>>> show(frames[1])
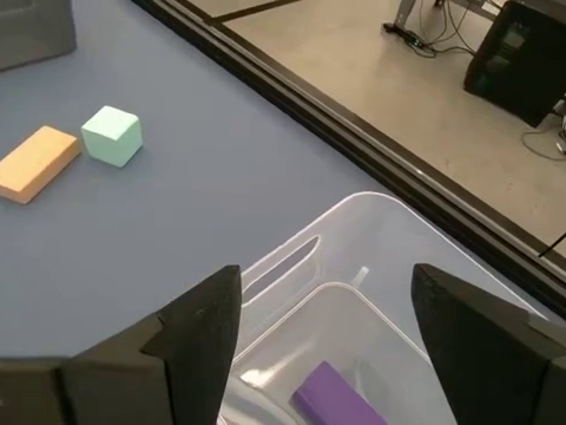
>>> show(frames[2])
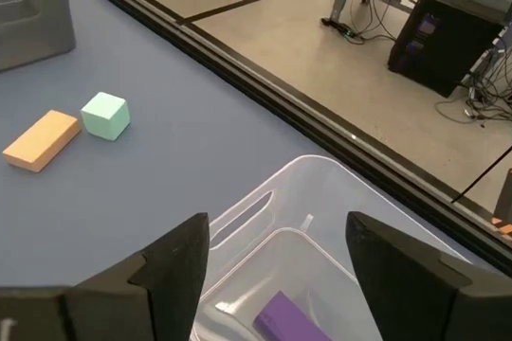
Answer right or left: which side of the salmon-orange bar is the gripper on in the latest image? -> right
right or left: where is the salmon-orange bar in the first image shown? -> left
